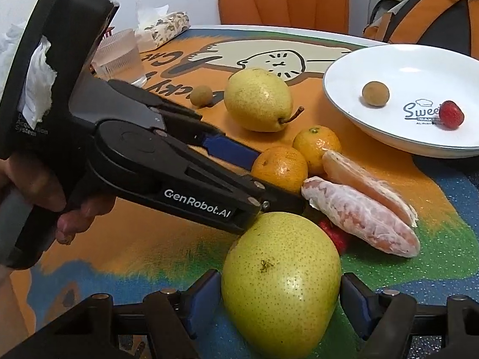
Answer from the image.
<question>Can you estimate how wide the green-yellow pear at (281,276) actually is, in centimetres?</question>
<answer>5.1 centimetres, roughly.</answer>
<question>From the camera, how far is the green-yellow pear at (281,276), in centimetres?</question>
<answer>About 12.0 centimetres.</answer>
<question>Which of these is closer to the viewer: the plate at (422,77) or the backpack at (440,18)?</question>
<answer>It's the plate.</answer>
